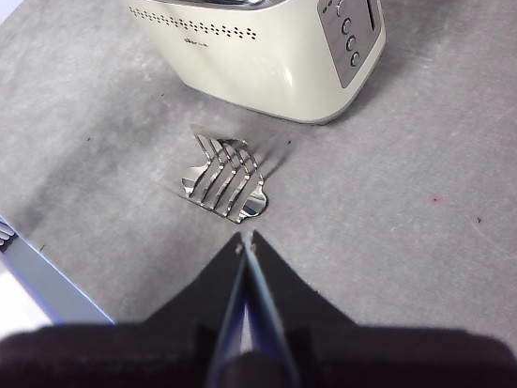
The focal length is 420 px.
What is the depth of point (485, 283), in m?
0.323
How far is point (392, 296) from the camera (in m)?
0.342
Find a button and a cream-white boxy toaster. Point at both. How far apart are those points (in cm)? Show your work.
Button: pixel (346, 26), depth ≈ 36.7 cm
Cream-white boxy toaster: pixel (280, 36), depth ≈ 33.8 cm
Offset across the image ≈ 6.2 cm
Depth offset = 36.7 - 33.8 = 2.9 cm
Total distance = √(offset across the image² + depth offset²) = √(6.2² + 2.9²) = 6.8 cm
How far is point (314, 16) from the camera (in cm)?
33.3
